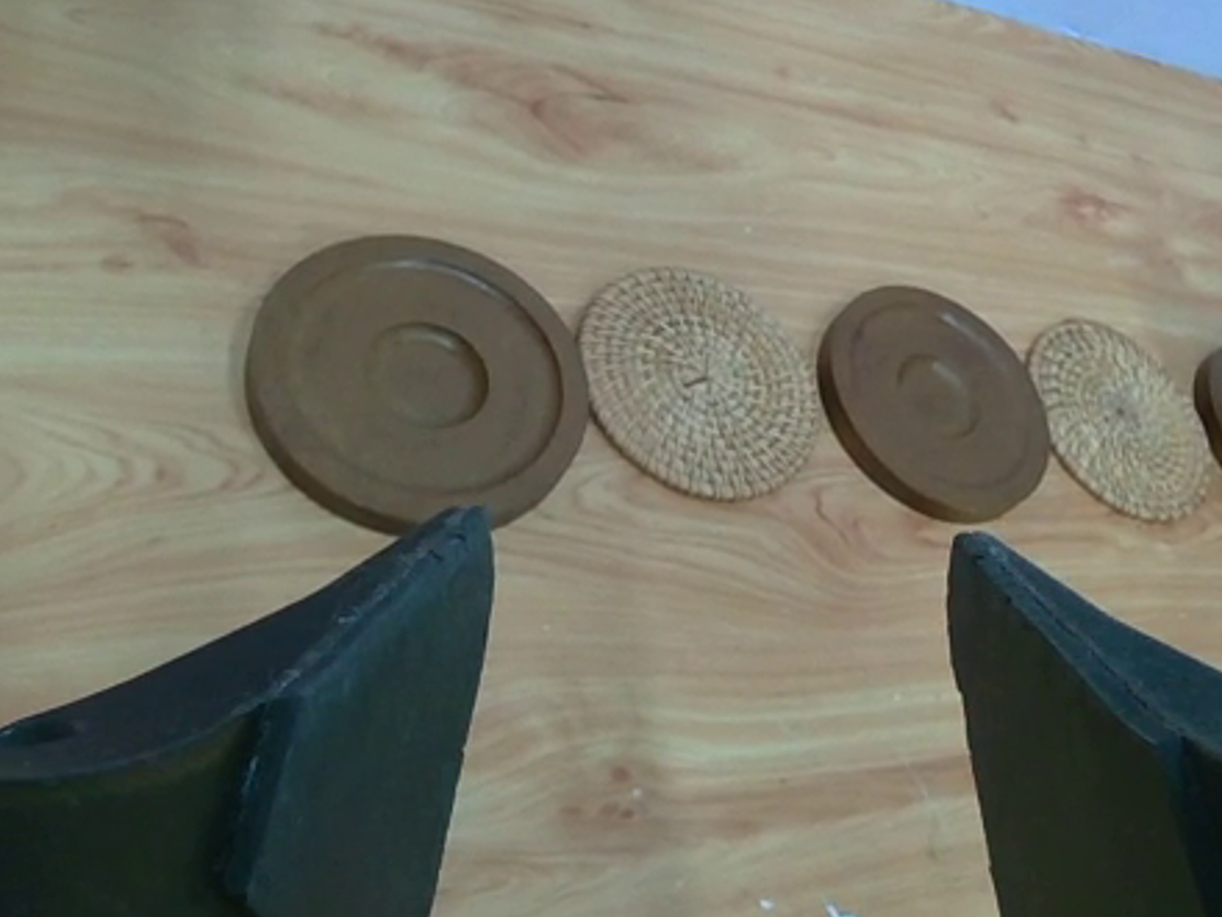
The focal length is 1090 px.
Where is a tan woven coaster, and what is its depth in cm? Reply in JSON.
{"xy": [701, 390], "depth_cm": 40.5}
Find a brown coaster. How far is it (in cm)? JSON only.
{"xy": [417, 387], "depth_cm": 35.2}
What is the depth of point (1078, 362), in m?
0.52
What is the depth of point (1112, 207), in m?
0.61
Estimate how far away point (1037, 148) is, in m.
0.61
